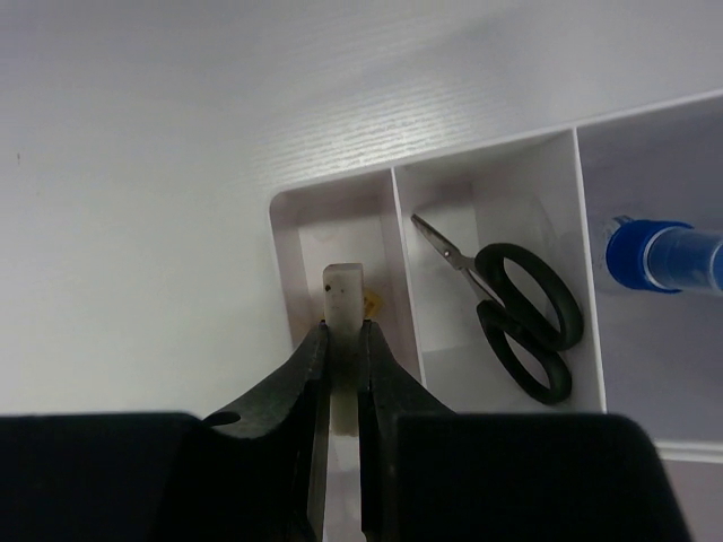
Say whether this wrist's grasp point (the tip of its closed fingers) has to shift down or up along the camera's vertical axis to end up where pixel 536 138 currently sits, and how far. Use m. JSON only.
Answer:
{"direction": "up", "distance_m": 0.059}

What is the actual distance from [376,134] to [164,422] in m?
0.215

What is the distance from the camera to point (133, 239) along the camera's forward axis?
0.234 metres

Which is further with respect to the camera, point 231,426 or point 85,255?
point 85,255

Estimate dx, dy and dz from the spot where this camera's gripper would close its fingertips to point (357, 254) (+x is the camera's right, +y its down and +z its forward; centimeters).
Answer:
(0.2, -2.9, 8.5)

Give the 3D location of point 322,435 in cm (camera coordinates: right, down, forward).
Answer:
(-1.0, 4.0, 11.2)

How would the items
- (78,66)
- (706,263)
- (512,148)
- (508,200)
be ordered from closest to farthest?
(706,263) < (512,148) < (508,200) < (78,66)

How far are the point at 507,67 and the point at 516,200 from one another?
103mm

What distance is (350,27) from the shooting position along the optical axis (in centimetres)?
22.6

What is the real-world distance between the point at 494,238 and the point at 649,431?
0.327ft

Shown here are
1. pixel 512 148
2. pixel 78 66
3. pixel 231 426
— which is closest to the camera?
pixel 231 426

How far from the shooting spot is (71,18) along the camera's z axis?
8.70 inches

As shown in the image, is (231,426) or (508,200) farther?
(508,200)

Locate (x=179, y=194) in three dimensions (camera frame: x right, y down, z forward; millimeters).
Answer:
(-96, -41, 232)

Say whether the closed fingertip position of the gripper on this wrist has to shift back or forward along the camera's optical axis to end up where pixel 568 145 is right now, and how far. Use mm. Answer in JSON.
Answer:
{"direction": "back", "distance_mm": 23}

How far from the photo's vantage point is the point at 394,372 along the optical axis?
0.329 ft

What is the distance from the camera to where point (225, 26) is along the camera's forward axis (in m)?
0.224

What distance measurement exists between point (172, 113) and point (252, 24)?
6.1 centimetres

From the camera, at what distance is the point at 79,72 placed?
0.224 metres

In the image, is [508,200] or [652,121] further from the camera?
[508,200]

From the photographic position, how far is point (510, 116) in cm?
23.2

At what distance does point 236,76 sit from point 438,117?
106 millimetres

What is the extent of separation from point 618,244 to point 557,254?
2.0cm

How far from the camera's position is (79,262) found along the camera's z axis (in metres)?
0.234

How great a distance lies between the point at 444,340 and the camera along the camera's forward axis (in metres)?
0.240

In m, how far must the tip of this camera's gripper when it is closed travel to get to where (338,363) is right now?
0.014

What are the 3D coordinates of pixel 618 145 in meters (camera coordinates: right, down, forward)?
(0.082, -0.042, 0.143)
